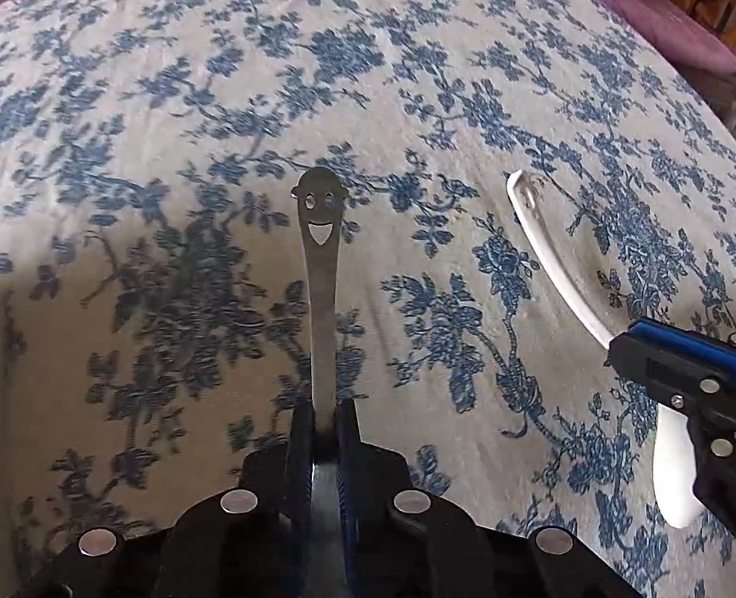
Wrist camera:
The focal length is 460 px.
<question>The spot at pixel (171,324) and the spot at pixel (416,469): distance in inches?</question>
<answer>~4.3 inches</answer>
<question>How far is the spot at pixel (532,303) from where the picture was taken in inches?</question>
<answer>~7.6 inches</answer>
<question>How far off is the spot at pixel (252,469) from the spot at pixel (642,89) in inches?</question>
<answer>~15.9 inches</answer>
<question>How far does the spot at pixel (43,490) sit from the spot at pixel (532,303) in inches?</question>
<answer>~8.5 inches</answer>
<question>Find the depth of the spot at pixel (642,89). I need it in inches.</question>
<answer>~12.2 inches</answer>
<question>Camera-to-spot at pixel (376,322) range in inches?</question>
<answer>~7.1 inches</answer>
<question>Could you check if the spot at pixel (252,469) is closer to the camera than 8 inches? Answer yes or no.</question>
<answer>yes</answer>
<question>Let me know the depth of the spot at pixel (171,324). I need it in inches.</question>
<answer>~6.6 inches</answer>
